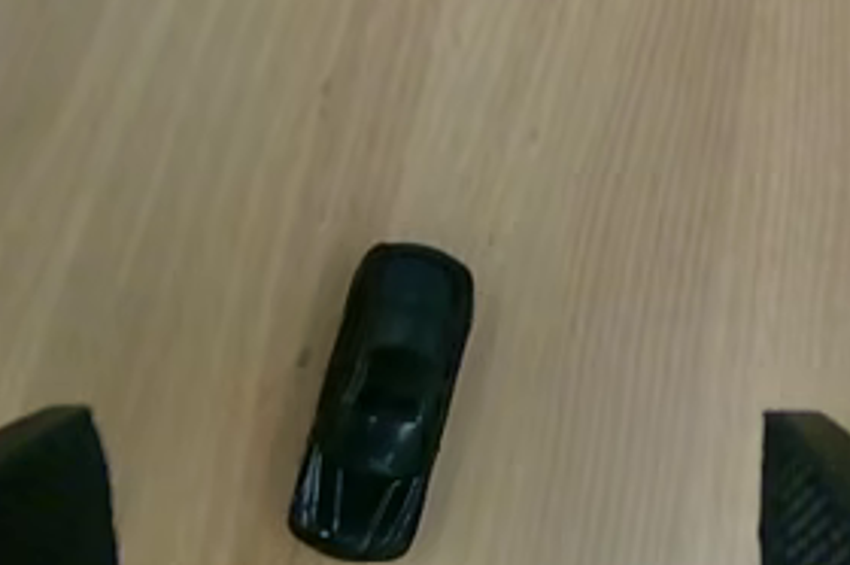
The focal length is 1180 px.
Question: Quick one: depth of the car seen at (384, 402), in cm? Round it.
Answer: 25 centimetres

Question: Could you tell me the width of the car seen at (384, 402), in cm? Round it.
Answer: 3 centimetres

